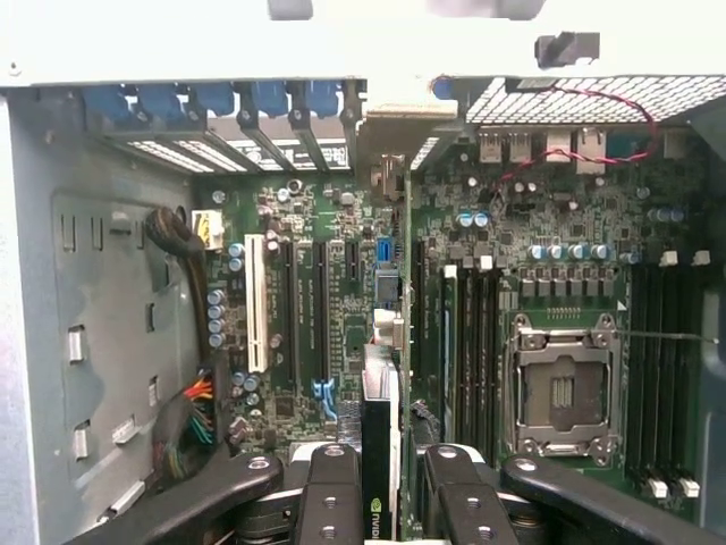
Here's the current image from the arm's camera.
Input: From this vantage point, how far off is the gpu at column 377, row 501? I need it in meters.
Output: 0.119 m
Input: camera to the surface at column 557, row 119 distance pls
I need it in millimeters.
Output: 237 mm
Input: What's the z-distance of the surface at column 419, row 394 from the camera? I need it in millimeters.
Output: 290 mm
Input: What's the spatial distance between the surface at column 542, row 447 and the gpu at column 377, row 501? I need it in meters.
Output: 0.213 m
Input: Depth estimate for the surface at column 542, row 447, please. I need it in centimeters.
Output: 29.1 cm
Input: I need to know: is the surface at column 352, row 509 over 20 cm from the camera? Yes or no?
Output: no
